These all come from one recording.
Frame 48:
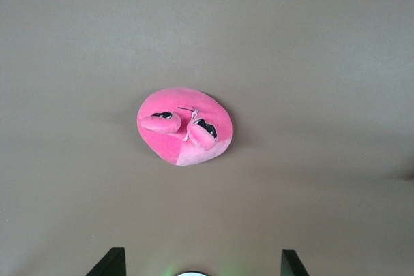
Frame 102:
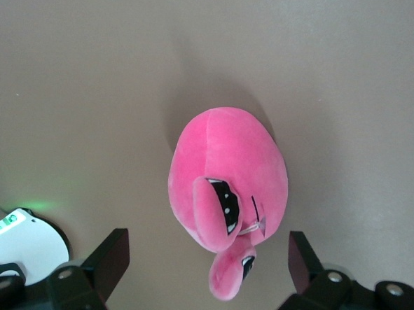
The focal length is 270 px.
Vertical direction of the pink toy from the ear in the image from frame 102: up
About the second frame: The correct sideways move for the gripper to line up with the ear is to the right.
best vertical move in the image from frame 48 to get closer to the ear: up
